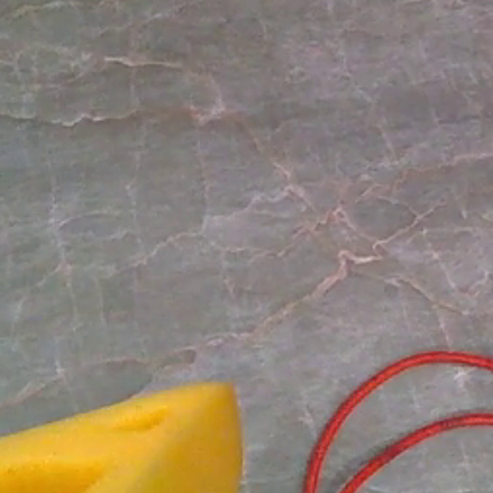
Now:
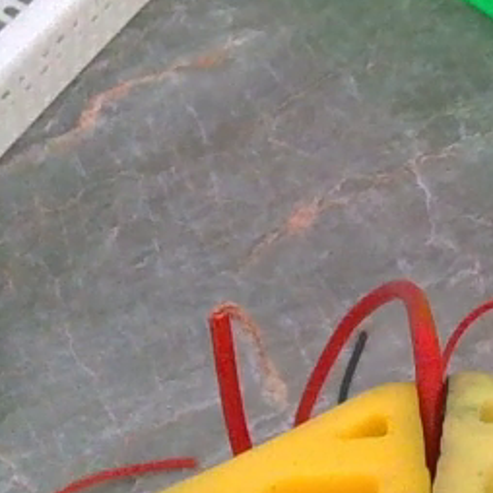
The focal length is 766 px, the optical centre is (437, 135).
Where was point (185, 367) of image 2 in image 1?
[463, 114]
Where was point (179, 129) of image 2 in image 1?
out of view
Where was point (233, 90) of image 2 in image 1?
out of view
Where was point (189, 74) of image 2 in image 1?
out of view
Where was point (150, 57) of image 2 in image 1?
out of view
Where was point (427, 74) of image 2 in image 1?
out of view
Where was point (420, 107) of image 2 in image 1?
out of view
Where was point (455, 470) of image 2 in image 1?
on the gripper
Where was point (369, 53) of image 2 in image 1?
out of view
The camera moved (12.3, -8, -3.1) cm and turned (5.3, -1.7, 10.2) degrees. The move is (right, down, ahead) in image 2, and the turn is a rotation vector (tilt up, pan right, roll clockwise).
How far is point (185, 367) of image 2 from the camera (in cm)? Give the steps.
Same point in image 1: (463, 114)
Lens distortion: small
Corrected for the turn = (463, 114) rotated by (-5.3, 1.7, -10.2) degrees = (488, 178)
Parallax in x = 488 − 185 = 303 px
Pixels from centre = 488 − 437 = 51 px
Depth = (focal length × move right − pixels from centre × move ahead) / parallax = (766 × 12.3 − 51 × (-3.1)) / 303 = (9421.8 − (-158.1)) / 303 = 9579.9 / 303 = 31.6 cm
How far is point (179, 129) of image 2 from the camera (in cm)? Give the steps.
Same point in image 1: out of view, so can't triangulate
Depth ≈ 36.6 cm
